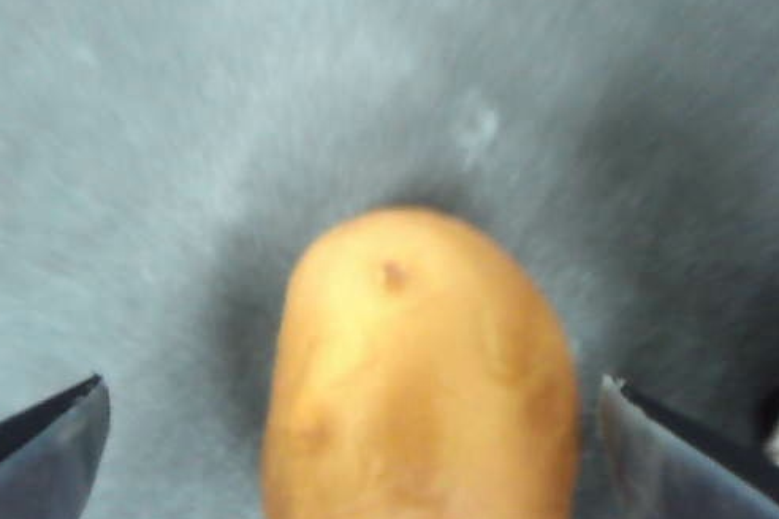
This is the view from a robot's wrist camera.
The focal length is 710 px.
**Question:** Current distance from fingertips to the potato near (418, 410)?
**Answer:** roughly 1.3 cm

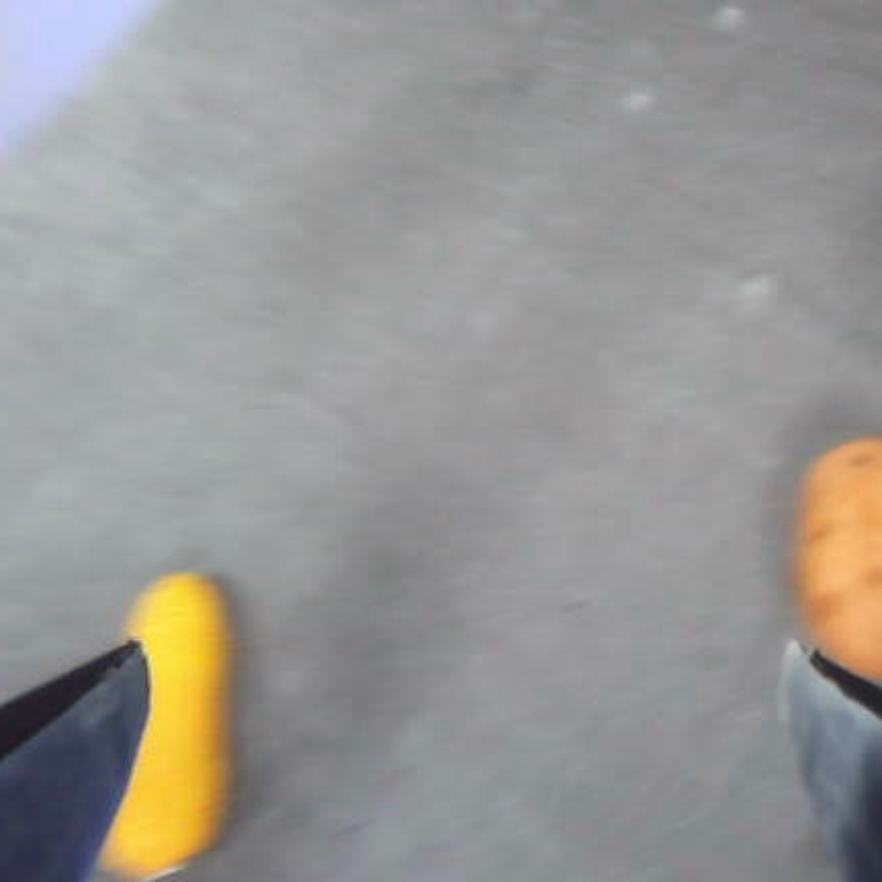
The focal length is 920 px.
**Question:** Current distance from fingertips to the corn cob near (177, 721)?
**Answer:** roughly 31.7 cm

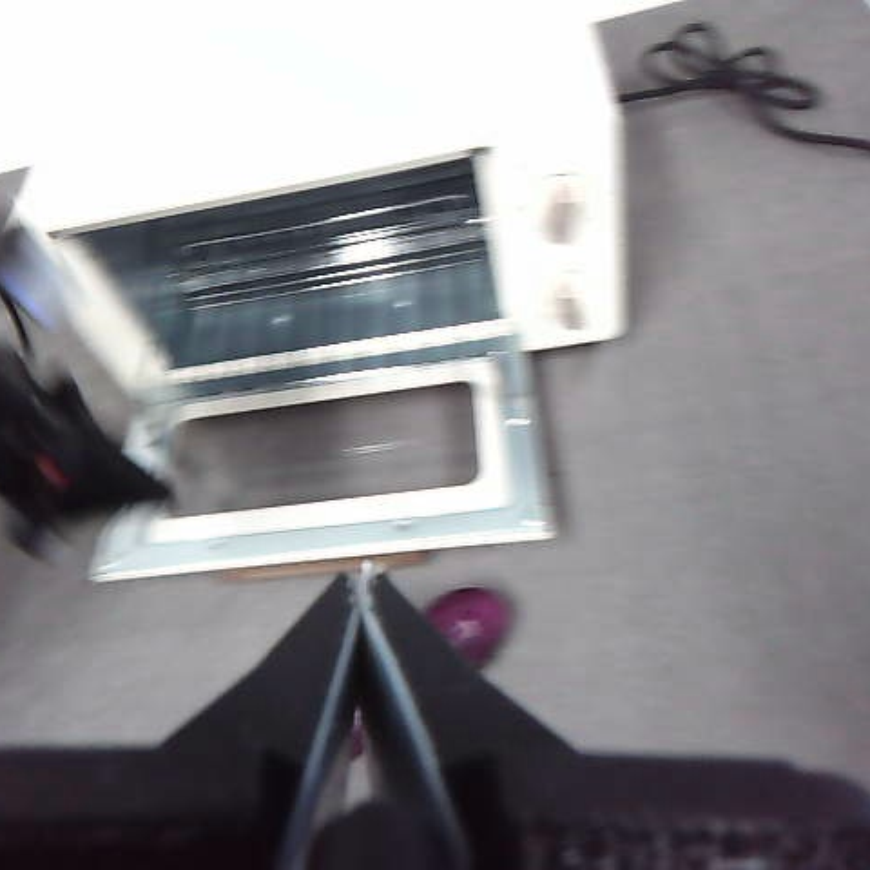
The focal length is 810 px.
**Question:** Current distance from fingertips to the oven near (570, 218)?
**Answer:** roughly 38.7 cm

